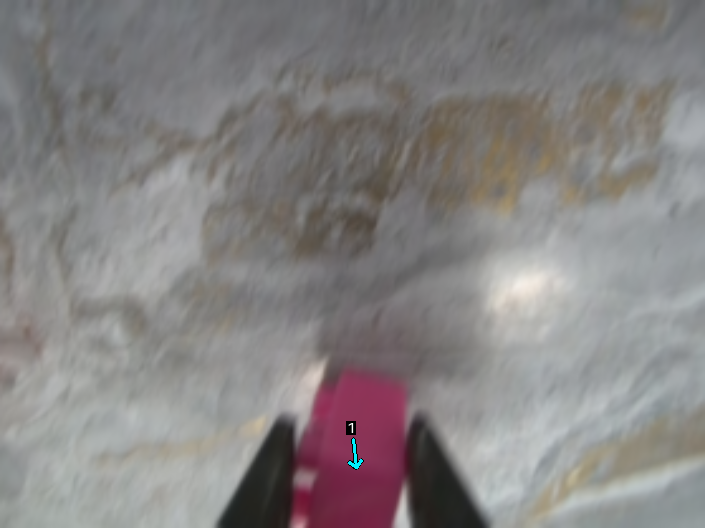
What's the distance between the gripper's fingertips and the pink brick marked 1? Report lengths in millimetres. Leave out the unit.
15
